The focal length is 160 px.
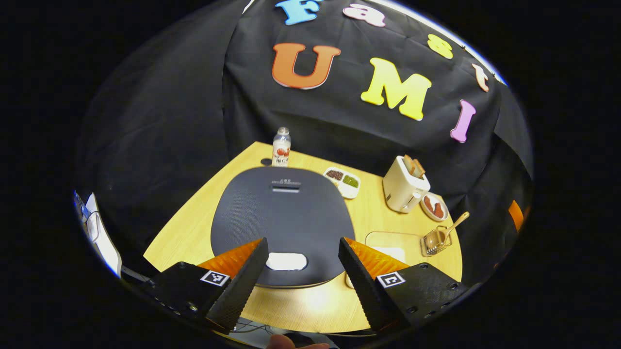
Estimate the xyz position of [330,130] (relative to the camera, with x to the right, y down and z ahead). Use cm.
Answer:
(9.5, -23.7, 69.4)

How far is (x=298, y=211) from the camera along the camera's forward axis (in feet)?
0.72

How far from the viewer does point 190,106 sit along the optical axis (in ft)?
1.56

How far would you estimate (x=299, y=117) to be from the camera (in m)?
0.67

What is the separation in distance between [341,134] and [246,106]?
1.648 feet

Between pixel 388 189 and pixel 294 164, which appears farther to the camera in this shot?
pixel 294 164

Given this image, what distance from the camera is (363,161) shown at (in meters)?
0.77

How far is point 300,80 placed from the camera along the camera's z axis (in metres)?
0.57

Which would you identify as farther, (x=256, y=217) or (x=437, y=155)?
(x=437, y=155)

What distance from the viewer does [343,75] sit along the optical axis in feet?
1.75

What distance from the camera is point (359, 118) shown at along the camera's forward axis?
2.117 feet

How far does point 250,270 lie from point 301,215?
0.13 metres

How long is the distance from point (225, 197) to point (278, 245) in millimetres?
117

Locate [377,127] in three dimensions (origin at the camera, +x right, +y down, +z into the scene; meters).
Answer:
(0.321, -0.257, 0.657)

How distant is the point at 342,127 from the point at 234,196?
0.61 meters

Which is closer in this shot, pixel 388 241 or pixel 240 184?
pixel 240 184

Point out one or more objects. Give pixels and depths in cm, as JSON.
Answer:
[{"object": "shut rice cooker", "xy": [283, 222], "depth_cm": 19.9}]

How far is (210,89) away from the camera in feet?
1.69
